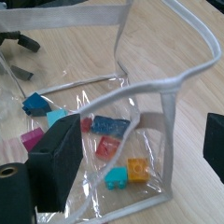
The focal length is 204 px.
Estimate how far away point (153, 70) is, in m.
0.415
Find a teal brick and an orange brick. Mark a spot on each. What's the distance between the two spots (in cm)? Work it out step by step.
Teal brick: at (116, 177), depth ≈ 27.9 cm
Orange brick: at (138, 169), depth ≈ 29.5 cm
Gap in the image plane ≈ 3.3 cm
Depth gap = 29.5 - 27.9 = 1.6 cm
Total distance = √(gap in the image plane² + depth gap²) = √(3.3² + 1.6²) = 3.7 cm
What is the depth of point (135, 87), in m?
0.147
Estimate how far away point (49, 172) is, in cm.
6.6
